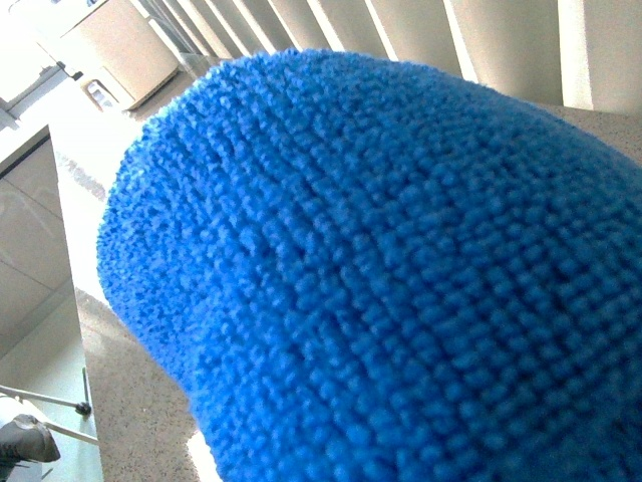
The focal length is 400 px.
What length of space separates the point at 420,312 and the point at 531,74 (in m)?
0.56

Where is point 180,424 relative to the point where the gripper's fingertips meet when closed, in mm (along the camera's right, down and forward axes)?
(-166, 178, 345)

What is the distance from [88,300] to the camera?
72.3 centimetres

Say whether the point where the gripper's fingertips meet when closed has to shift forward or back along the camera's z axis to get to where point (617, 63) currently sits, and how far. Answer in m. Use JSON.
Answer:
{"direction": "forward", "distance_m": 0.303}

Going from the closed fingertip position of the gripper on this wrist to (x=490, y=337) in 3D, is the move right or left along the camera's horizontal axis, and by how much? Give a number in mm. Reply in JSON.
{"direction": "right", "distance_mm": 17}

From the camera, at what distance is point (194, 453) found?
16.33 inches

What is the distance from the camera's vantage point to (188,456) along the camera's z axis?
1.363 ft

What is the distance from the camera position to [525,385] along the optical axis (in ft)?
0.19

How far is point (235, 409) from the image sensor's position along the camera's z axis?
6.5cm

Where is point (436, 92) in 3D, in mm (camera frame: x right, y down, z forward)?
(24, -32, 82)

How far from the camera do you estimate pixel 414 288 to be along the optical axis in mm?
62

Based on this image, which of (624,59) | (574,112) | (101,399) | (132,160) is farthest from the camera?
(101,399)

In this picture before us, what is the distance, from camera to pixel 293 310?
64 mm

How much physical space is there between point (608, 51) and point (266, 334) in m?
0.49

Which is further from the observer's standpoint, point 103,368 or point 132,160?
point 103,368

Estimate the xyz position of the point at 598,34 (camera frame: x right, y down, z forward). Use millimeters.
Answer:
(272, -207, 388)

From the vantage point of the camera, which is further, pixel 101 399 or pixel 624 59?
pixel 101 399

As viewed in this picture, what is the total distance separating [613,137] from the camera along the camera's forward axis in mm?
402

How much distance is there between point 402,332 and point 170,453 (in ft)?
1.50

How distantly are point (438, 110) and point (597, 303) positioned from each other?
1.73 inches

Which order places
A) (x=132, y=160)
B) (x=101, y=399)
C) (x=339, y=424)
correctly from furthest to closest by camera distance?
1. (x=101, y=399)
2. (x=132, y=160)
3. (x=339, y=424)

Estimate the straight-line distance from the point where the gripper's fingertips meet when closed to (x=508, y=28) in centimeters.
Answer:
51.3

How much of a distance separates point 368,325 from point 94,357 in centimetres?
66.2

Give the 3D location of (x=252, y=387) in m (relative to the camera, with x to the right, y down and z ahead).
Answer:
(-0.011, 0.022, 0.063)

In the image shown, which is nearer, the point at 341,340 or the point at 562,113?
the point at 341,340

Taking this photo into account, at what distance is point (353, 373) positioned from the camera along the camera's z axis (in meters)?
0.06
